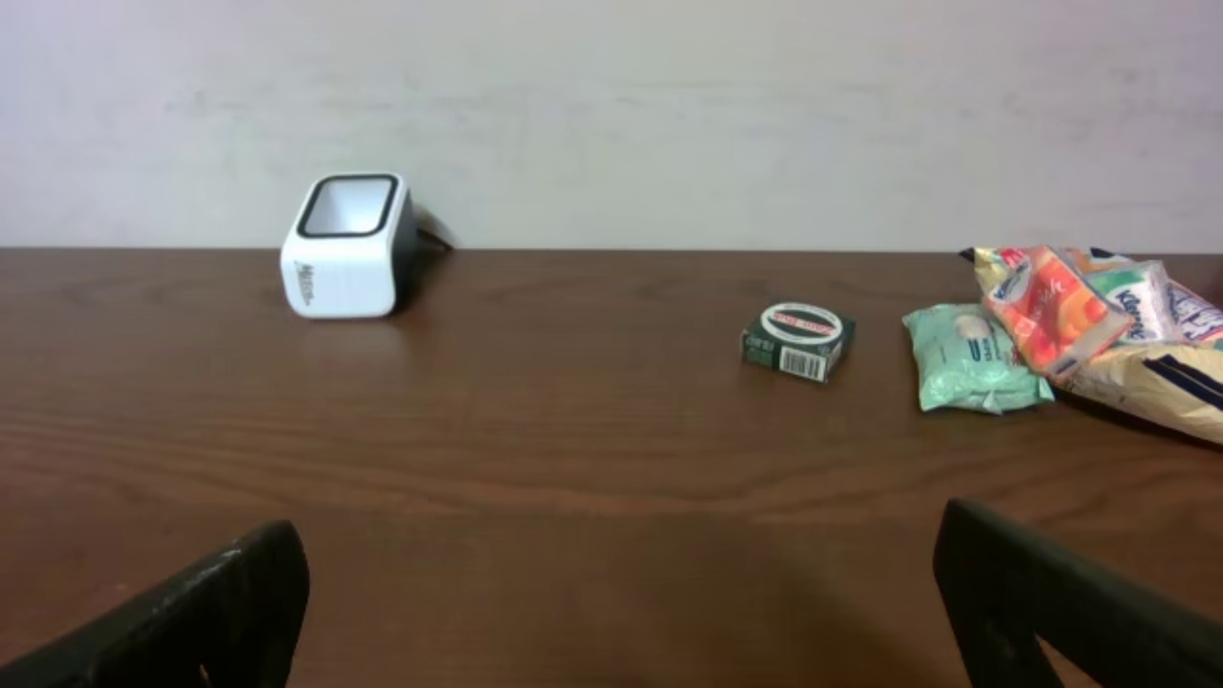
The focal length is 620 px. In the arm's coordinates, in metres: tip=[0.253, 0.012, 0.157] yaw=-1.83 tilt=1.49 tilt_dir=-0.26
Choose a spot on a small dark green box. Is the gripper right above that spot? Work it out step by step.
Small dark green box: at (795, 341)
Spot straight below the gripper: below the picture
Error right in the picture ≈ 0.126 m
Error up in the picture ≈ 0.308 m
Picture right, in the arm's axes = (cos(yaw), sin(yaw)) = (cos(-1.83), sin(-1.83)) = (-0.256, -0.967)
Picture up, in the arm's axes = (-sin(yaw), cos(yaw)) = (0.967, -0.256)
Move = error right · picture right + error up · picture up = 0.126 · (-0.256, -0.967) + 0.308 · (0.967, -0.256) = (0.266, -0.201) m
Goal = tip + move = (0.253, 0.012) + (0.266, -0.201) = (0.519, -0.189) m
Length of the move = √(0.266² + (-0.201)²) = 0.333 m
Lined up (within 0.02 m)? 0.333 ≥ 0.02, so no
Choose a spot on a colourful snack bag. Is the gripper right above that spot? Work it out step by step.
Colourful snack bag: at (1059, 318)
Spot straight below the gripper: below the picture
Error right in the picture ≈ 0.263 m
Error up in the picture ≈ 0.256 m
Picture right, in the arm's axes = (cos(yaw), sin(yaw)) = (cos(-1.83), sin(-1.83)) = (-0.256, -0.967)
Picture up, in the arm's axes = (-sin(yaw), cos(yaw)) = (0.967, -0.256)
Move = error right · picture right + error up · picture up = 0.263 · (-0.256, -0.967) + 0.256 · (0.967, -0.256) = (0.180, -0.320) m
Goal = tip + move = (0.253, 0.012) + (0.180, -0.320) = (0.433, -0.308) m
Length of the move = √(0.180² + (-0.320)²) = 0.367 m
Lined up (within 0.02 m)? 0.367 ≥ 0.02, so no
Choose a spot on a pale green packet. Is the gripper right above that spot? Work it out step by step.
Pale green packet: at (975, 375)
Spot straight below the gripper: below the picture
Error right in the picture ≈ 0.222 m
Error up in the picture ≈ 0.254 m
Picture right, in the arm's axes = (cos(yaw), sin(yaw)) = (cos(-1.83), sin(-1.83)) = (-0.256, -0.967)
Picture up, in the arm's axes = (-sin(yaw), cos(yaw)) = (0.967, -0.256)
Move = error right · picture right + error up · picture up = 0.222 · (-0.256, -0.967) + 0.254 · (0.967, -0.256) = (0.189, -0.280) m
Goal = tip + move = (0.253, 0.012) + (0.189, -0.280) = (0.442, -0.268) m
Length of the move = √(0.189² + (-0.280)²) = 0.338 m
Lined up (within 0.02 m)? 0.338 ≥ 0.02, so no
